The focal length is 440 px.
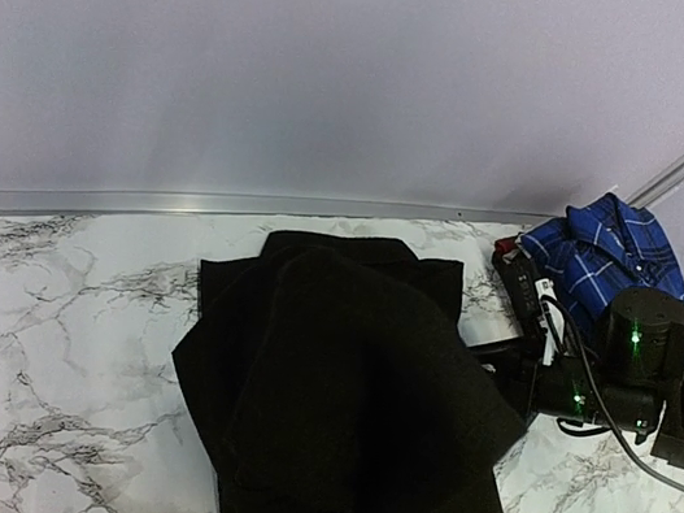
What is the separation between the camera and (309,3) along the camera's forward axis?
26.3 cm

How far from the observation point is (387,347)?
0.08m

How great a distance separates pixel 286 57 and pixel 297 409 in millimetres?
286

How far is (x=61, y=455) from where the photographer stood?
0.26 m

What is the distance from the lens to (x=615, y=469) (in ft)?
1.51

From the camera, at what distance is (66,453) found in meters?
0.26

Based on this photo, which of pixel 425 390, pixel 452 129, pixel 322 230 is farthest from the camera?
pixel 322 230

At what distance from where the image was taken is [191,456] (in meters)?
0.30

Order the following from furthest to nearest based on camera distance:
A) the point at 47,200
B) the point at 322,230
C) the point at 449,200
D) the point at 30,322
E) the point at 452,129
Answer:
1. the point at 449,200
2. the point at 322,230
3. the point at 452,129
4. the point at 47,200
5. the point at 30,322

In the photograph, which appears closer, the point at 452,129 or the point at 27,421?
the point at 27,421

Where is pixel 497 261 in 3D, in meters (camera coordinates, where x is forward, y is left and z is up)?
(0.527, -0.196, -0.007)

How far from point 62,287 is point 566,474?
563 millimetres

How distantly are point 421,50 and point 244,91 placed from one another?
144 mm

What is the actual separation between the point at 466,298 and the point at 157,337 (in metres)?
0.34

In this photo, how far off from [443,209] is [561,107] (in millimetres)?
205

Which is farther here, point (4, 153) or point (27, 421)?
point (4, 153)

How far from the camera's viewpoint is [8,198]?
33.0cm

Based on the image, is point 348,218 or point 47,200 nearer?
point 47,200

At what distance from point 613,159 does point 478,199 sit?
22.1 cm

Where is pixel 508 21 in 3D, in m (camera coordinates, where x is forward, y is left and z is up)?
(0.301, -0.132, 0.190)

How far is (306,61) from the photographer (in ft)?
1.02

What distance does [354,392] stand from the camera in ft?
0.27

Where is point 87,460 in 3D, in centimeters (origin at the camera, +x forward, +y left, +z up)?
(26.9, 19.4, -15.3)
